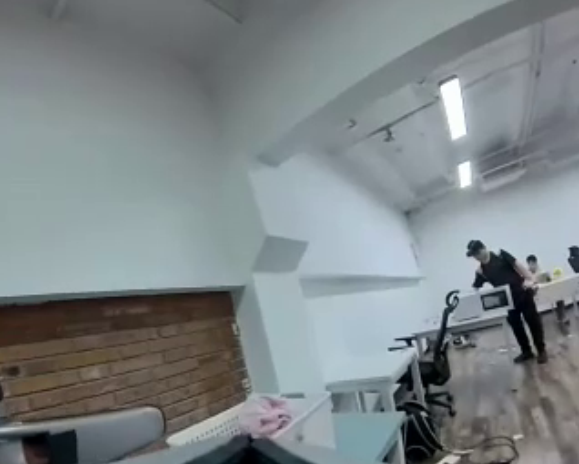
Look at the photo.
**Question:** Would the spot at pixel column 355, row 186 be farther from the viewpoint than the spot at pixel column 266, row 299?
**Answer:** Yes.

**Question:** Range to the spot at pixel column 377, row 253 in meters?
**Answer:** 3.45 metres.

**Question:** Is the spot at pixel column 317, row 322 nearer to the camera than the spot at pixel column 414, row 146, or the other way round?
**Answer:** The spot at pixel column 317, row 322.

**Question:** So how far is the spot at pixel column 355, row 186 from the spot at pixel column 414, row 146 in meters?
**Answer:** 1.11 metres.

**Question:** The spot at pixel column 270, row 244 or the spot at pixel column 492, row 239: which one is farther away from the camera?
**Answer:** The spot at pixel column 492, row 239.

